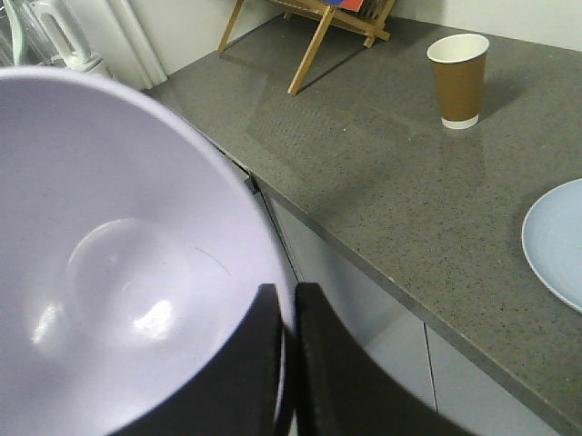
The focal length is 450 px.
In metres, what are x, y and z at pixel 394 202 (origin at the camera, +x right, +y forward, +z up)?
(0.155, 0.672, 0.002)

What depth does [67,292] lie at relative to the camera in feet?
0.560

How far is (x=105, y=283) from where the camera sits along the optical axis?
17.2 cm

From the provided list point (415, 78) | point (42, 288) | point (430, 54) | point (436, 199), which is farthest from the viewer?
point (415, 78)

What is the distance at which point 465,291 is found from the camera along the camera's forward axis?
0.530 meters

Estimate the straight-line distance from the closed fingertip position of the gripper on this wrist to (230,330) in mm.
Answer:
48

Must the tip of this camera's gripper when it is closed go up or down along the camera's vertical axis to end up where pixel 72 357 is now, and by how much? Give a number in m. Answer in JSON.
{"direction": "down", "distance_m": 0.026}

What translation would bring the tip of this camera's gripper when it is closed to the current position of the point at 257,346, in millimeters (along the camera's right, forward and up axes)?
(-6, -36, 3)

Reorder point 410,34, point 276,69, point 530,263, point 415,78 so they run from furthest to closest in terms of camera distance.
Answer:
point 276,69, point 410,34, point 415,78, point 530,263

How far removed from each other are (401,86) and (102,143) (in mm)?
844

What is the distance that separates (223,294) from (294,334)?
63 millimetres

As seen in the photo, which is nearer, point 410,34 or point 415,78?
point 415,78

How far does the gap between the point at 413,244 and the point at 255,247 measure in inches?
19.36

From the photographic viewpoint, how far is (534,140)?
68.7cm

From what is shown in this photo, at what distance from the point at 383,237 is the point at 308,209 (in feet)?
0.456

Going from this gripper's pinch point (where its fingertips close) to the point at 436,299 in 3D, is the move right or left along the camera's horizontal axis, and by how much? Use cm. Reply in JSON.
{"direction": "right", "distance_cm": 17.2}

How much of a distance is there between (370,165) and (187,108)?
0.562 m

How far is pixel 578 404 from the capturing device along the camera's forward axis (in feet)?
1.351

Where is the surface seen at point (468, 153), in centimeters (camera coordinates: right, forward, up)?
(27.7, 70.4, 7.7)

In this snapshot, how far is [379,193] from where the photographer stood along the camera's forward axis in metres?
0.696

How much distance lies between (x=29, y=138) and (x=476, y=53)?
702 millimetres

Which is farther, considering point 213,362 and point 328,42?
point 328,42

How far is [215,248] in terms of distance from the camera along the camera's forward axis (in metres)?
0.160

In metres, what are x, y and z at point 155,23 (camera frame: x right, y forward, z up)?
(-0.368, 1.238, 0.494)

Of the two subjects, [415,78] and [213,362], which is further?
[415,78]

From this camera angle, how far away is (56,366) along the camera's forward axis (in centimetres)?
16.2

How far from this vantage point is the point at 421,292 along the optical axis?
54.6cm
